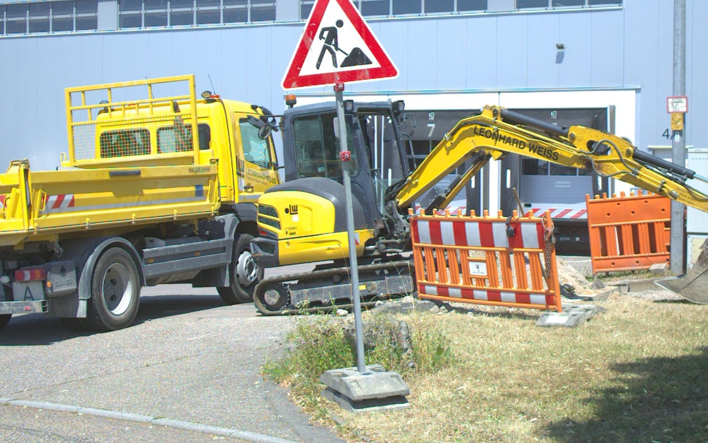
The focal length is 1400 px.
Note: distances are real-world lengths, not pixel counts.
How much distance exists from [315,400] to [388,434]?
58.1 inches

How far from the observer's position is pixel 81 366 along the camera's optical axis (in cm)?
1317

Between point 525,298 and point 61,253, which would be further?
point 61,253

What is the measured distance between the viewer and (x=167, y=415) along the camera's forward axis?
10.2m

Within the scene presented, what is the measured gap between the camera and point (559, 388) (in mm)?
9781

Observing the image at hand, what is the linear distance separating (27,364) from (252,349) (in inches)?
88.4

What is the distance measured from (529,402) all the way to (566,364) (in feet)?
5.40

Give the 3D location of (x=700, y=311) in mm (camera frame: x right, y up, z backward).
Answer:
(3342, -865, -13521)

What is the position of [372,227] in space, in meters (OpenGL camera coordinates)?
(0.22, -0.07, -16.08)

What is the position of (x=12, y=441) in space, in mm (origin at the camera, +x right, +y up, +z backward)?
(-2303, -1473, -9407)

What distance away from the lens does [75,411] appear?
10760 mm

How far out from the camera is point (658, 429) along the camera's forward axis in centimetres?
813

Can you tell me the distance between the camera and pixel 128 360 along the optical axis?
13.3 metres

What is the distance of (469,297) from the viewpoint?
1458 centimetres

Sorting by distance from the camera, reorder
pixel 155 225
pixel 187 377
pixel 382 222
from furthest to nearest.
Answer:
pixel 155 225 > pixel 382 222 > pixel 187 377

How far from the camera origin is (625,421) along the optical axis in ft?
27.6

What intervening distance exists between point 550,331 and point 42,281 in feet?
18.2

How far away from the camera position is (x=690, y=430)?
802 cm

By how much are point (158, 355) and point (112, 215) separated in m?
2.68

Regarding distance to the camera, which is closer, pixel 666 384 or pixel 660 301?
pixel 666 384

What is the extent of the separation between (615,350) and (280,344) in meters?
3.50

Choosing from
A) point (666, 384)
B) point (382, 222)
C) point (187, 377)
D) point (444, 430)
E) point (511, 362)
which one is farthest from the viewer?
point (382, 222)

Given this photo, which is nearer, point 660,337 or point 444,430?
point 444,430
